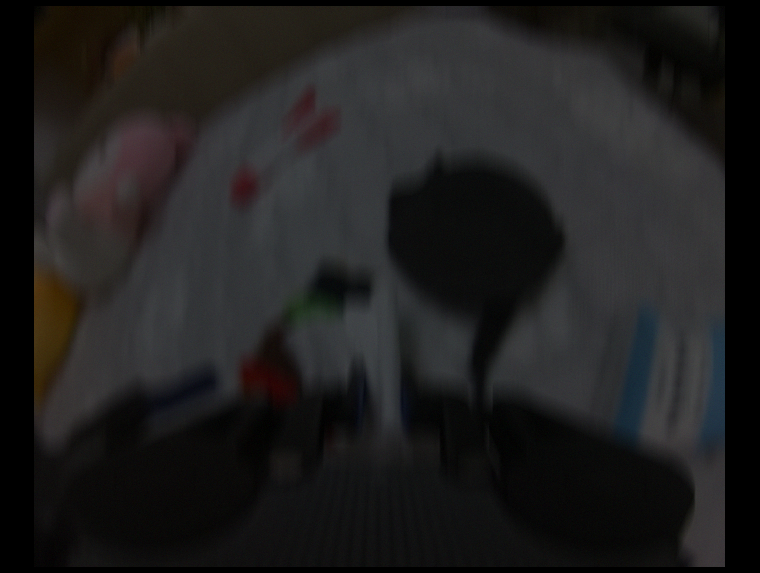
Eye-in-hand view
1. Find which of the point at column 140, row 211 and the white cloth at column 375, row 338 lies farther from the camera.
the point at column 140, row 211
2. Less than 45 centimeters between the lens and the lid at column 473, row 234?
yes
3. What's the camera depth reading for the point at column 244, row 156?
46.0 centimeters
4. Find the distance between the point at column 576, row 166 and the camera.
22.5 centimeters
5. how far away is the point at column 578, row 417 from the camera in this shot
15.0 centimeters
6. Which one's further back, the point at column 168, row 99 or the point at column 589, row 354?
the point at column 168, row 99
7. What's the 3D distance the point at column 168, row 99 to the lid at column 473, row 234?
91.6 centimeters
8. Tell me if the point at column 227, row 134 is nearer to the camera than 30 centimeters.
no
